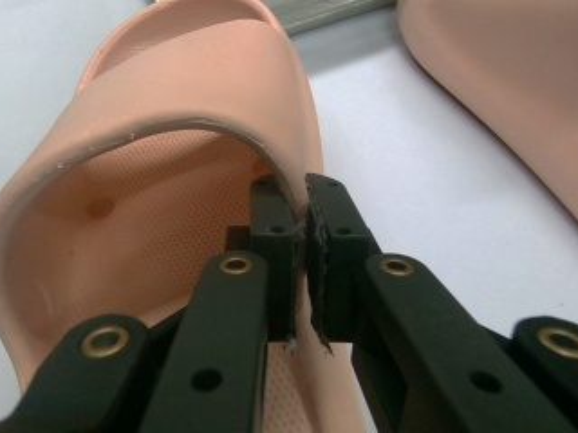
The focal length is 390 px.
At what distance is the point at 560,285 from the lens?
175mm

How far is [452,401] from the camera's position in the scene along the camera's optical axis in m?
0.048

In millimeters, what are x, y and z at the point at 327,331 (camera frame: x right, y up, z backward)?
(8, -25, -85)

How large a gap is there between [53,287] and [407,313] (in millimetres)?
107

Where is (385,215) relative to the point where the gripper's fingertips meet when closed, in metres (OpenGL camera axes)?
(0.043, 0.002, -0.079)

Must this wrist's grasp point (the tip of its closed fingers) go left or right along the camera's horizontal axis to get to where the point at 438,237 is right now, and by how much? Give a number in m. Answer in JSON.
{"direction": "right", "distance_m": 0.065}

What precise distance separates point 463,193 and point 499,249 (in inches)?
1.27

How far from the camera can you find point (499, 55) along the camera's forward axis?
0.199 metres

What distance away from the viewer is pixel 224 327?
2.36 inches

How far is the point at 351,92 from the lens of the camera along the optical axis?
0.237 meters

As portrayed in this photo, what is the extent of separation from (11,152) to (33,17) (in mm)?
134

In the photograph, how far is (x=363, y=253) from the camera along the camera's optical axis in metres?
0.082

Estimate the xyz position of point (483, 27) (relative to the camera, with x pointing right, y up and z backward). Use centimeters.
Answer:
(9.8, 9.5, -20.3)

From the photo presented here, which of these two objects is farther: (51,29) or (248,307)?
(51,29)

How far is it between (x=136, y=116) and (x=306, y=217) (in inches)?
1.86

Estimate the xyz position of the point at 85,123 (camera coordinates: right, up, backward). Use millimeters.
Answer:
(-48, 22, -90)

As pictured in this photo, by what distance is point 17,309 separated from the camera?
0.099 meters

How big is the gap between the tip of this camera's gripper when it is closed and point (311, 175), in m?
0.014

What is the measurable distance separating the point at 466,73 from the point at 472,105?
0.018 metres

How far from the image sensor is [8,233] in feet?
0.296

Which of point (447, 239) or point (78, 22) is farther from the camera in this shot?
point (78, 22)

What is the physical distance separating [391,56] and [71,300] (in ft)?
0.758

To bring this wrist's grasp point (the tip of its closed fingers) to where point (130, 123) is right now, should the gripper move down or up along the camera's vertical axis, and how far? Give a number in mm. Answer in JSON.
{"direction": "up", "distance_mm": 23}

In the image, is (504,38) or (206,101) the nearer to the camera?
(206,101)

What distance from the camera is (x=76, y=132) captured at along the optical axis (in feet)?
0.288

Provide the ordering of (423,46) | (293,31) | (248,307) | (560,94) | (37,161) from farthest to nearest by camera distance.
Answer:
(293,31) > (423,46) > (560,94) > (37,161) > (248,307)

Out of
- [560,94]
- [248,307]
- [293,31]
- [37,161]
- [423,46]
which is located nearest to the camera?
[248,307]
